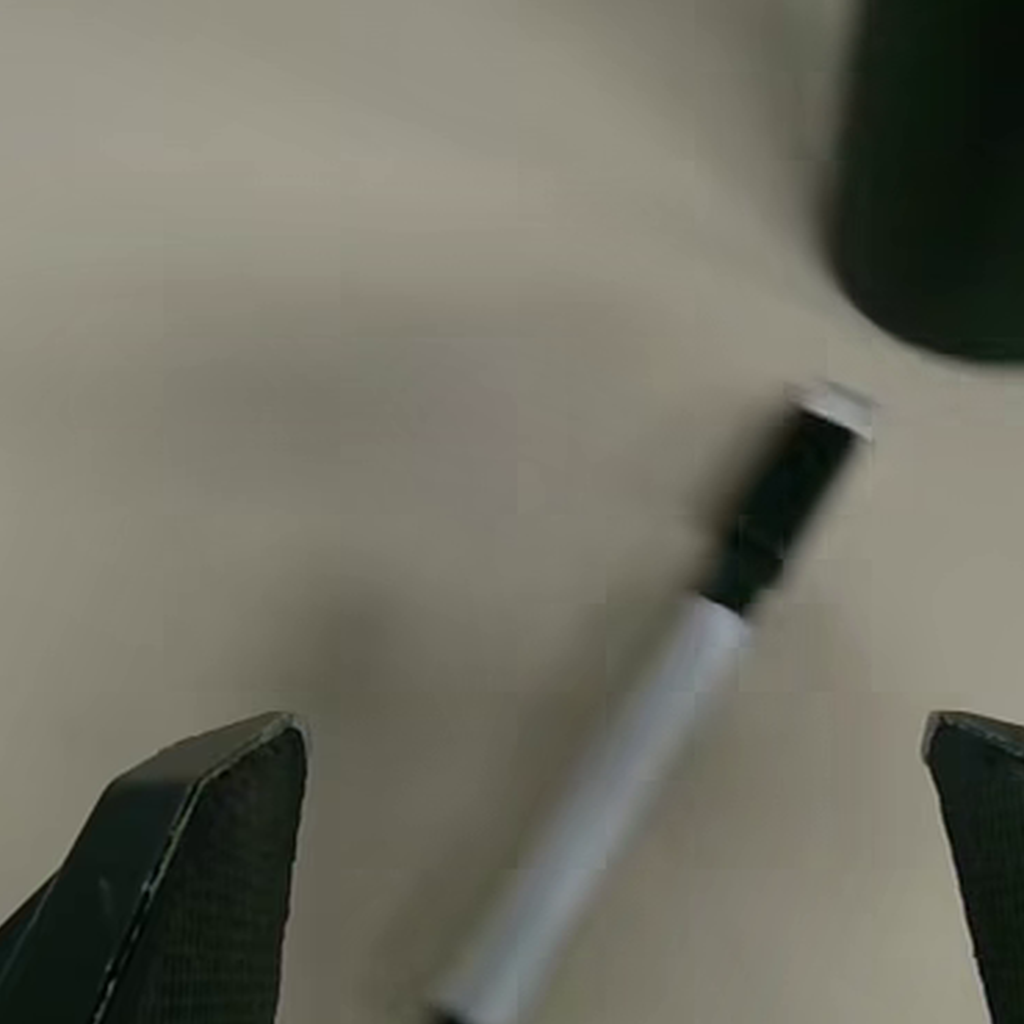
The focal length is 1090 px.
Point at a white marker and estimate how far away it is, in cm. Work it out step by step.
Position in the image: (615, 790)
Endpoints: (618, 708), (682, 747)
Size in pixels = √((682 - 618)² + (747 - 708)²) = 75 px
Physical size ≈ 1.0 cm
Distance = focal length × physical size / size in pixels = 1090 × 1.0 / 75 = 14.5 cm
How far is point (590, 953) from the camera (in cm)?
14.1
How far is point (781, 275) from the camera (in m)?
0.187
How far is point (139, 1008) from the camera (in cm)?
6.3
